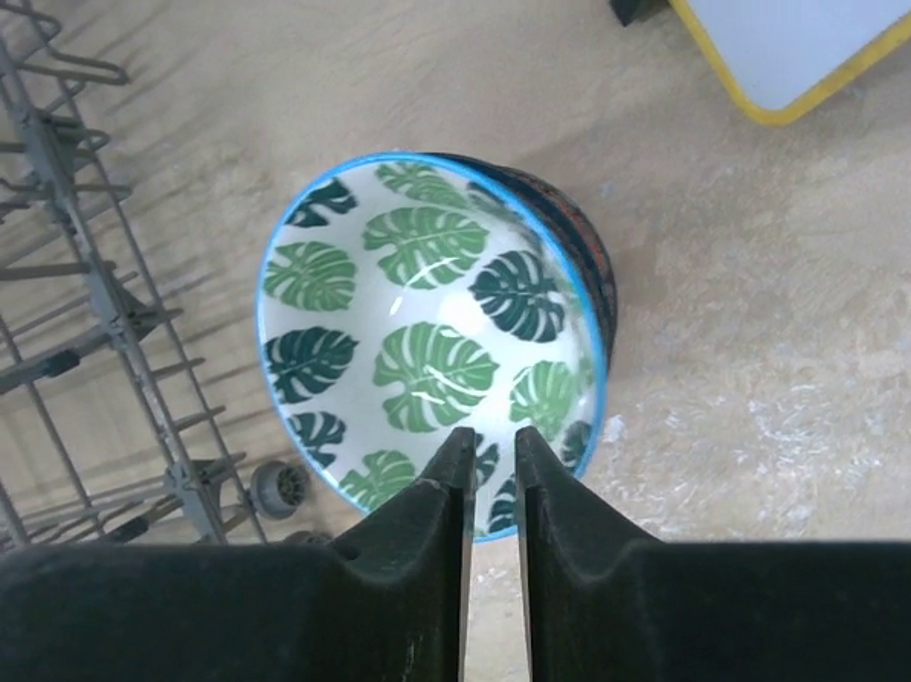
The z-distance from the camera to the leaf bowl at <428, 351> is 22.8 cm.
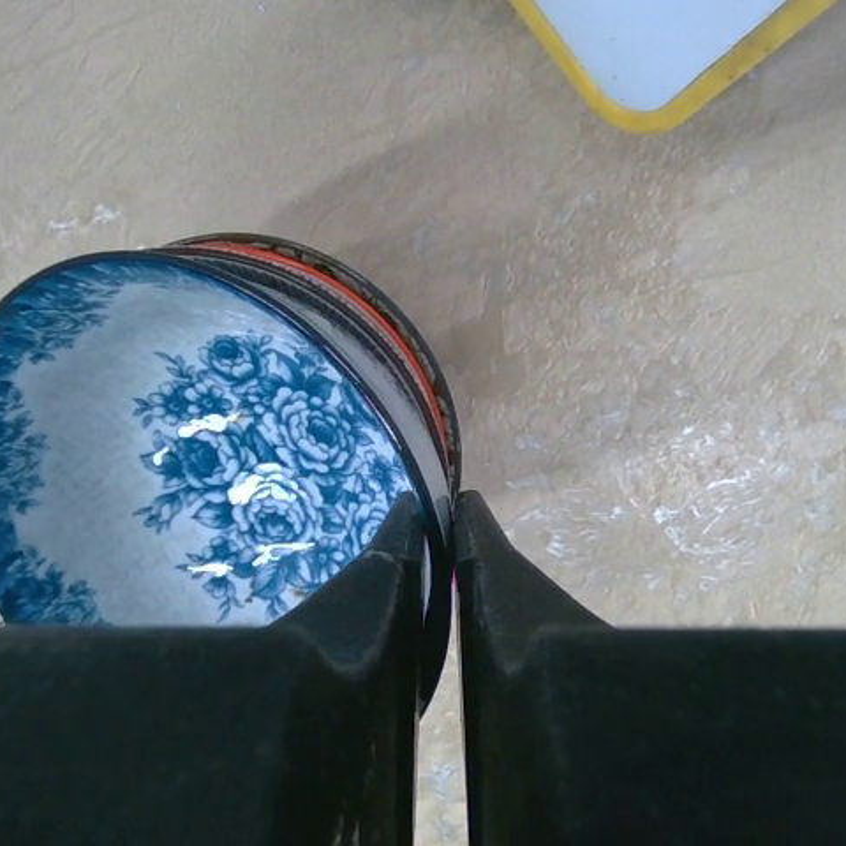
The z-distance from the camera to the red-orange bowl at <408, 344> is 16.2 cm.
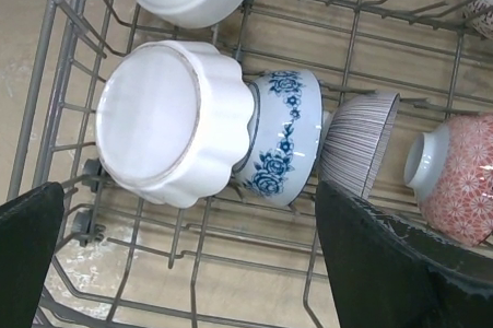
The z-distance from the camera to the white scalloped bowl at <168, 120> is 31.3 cm.
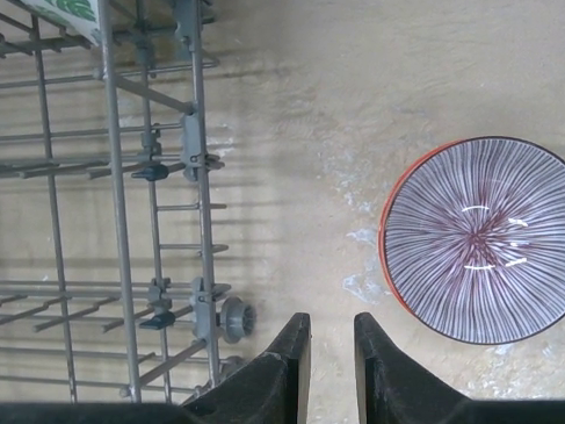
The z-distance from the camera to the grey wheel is 34.1 cm.
